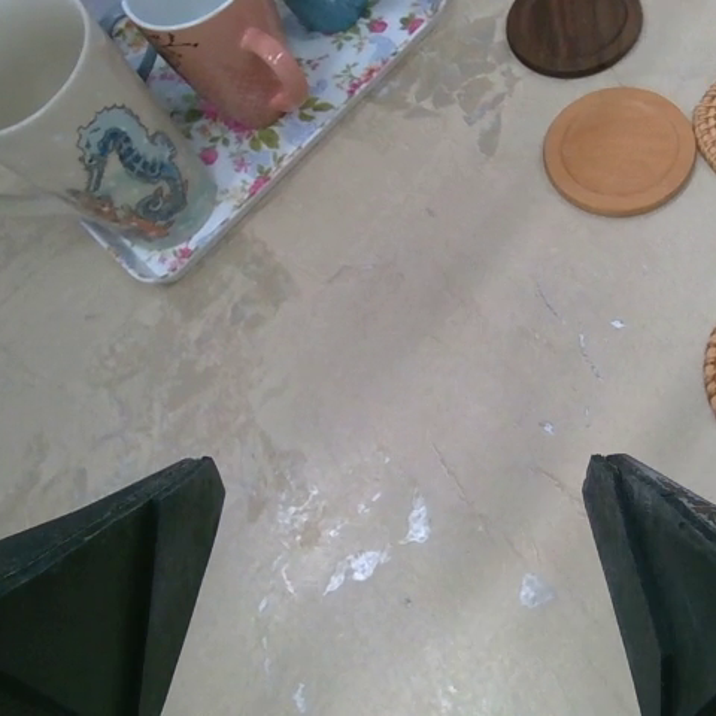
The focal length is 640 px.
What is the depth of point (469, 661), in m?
0.321
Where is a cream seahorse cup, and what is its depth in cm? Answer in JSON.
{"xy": [0, 88], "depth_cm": 33.8}
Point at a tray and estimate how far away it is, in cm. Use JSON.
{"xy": [348, 58], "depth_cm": 45.6}
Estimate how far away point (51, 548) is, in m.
0.090
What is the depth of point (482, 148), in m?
0.415
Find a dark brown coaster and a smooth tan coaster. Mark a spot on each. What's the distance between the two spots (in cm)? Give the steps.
Dark brown coaster: at (572, 36), depth ≈ 42.3 cm
Smooth tan coaster: at (621, 145), depth ≈ 39.1 cm
Offset in the image plane ≈ 8.7 cm
Depth offset = 42.3 - 39.1 = 3.2 cm
Distance = √(offset in the image plane² + depth offset²) = √(8.7² + 3.2²) = 9.3 cm
